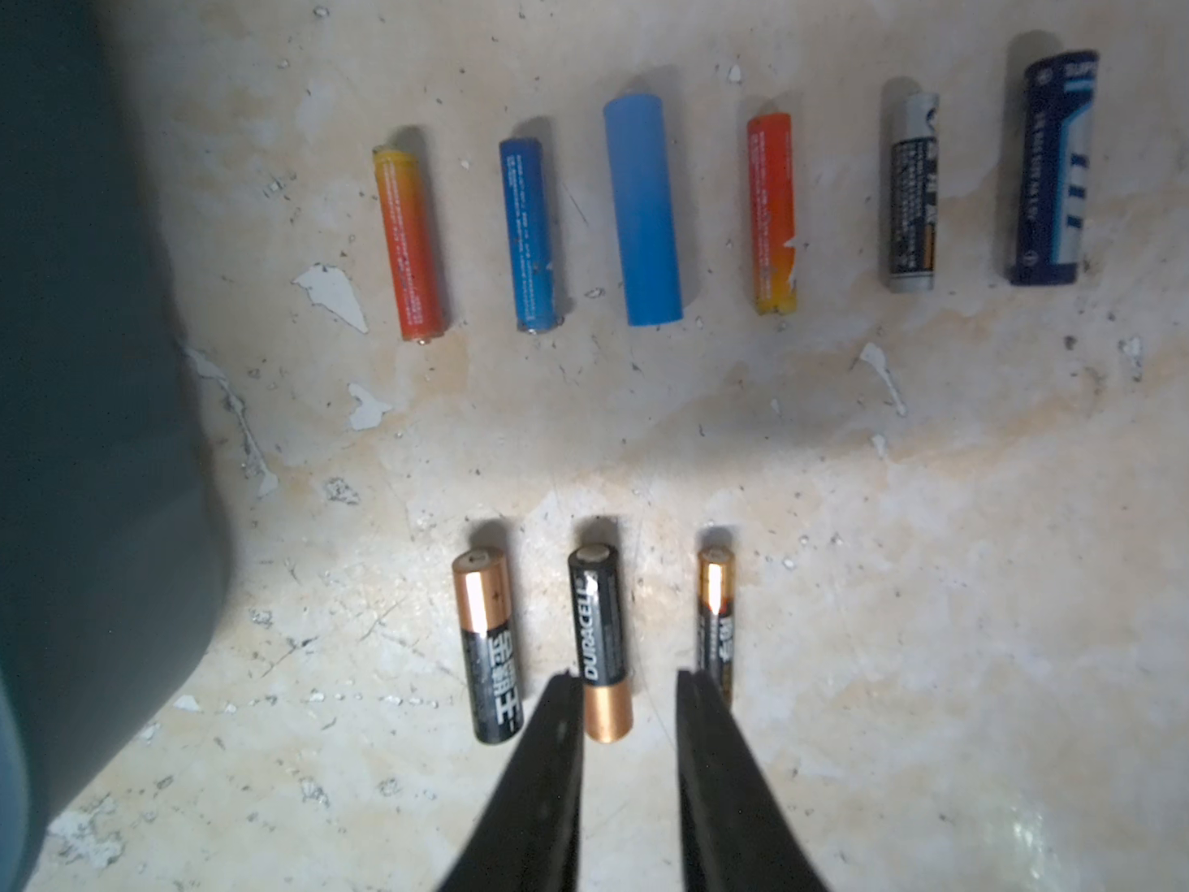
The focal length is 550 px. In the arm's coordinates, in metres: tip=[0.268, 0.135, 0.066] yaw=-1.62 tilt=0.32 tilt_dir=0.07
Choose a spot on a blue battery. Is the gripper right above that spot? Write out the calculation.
Blue battery: pixel (1057, 81)
Going straight down, the gripper lands at: (614, 578)
Offset right in the picture ≈ 0.097 m
Offset up in the picture ≈ 0.112 m
Picture right, in the arm's axes = (cos(yaw), sin(yaw)) = (cos(-1.62), sin(-1.62)) = (-0.049, -0.999)
Picture up, in the arm's axes = (-sin(yaw), cos(yaw)) = (0.999, -0.049)
Move = offset right × picture right + offset up × picture up = 0.097 × (-0.049, -0.999) + 0.112 × (0.999, -0.049) = (0.107, -0.102) m
Target = tip + move = (0.268, 0.135) + (0.107, -0.102) = (0.375, 0.033) m
Distance to move = √(0.107² + (-0.102)²) = 0.148 m
Lined up (within 0.02 m)? 0.148 ≥ 0.02, so no
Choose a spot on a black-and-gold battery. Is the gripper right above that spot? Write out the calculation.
Black-and-gold battery: pixel (592, 561)
Going straight down, the gripper lands at: (614, 578)
Offset right in the picture ≈ -0.006 m
Offset up in the picture ≈ 0.004 m
Picture right, in the arm's axes = (cos(yaw), sin(yaw)) = (cos(-1.62), sin(-1.62)) = (-0.049, -0.999)
Picture up, in the arm's axes = (-sin(yaw), cos(yaw)) = (0.999, -0.049)
Move = offset right × picture right + offset up × picture up = -0.006 × (-0.049, -0.999) + 0.004 × (0.999, -0.049) = (0.004, 0.006) m
Target = tip + move = (0.268, 0.135) + (0.004, 0.006) = (0.272, 0.141) m
Distance to move = √(0.004² + 0.006²) = 0.007 m
Lined up (within 0.02 m)? 0.007 < 0.02, so yes
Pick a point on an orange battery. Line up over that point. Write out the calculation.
Orange battery: pixel (397, 172)
Going straight down, the gripper lands at: (614, 578)
Offset right in the picture ≈ -0.053 m
Offset up in the picture ≈ 0.093 m
Picture right, in the arm's axes = (cos(yaw), sin(yaw)) = (cos(-1.62), sin(-1.62)) = (-0.049, -0.999)
Picture up, in the arm's axes = (-sin(yaw), cos(yaw)) = (0.999, -0.049)
Move = offset right × picture right + offset up × picture up = -0.053 × (-0.049, -0.999) + 0.093 × (0.999, -0.049) = (0.096, 0.048) m
Target = tip + move = (0.268, 0.135) + (0.096, 0.048) = (0.364, 0.183) m
Distance to move = √(0.096² + 0.048²) = 0.107 m
Lined up already (within 0.02 m)? 0.107 ≥ 0.02, so no
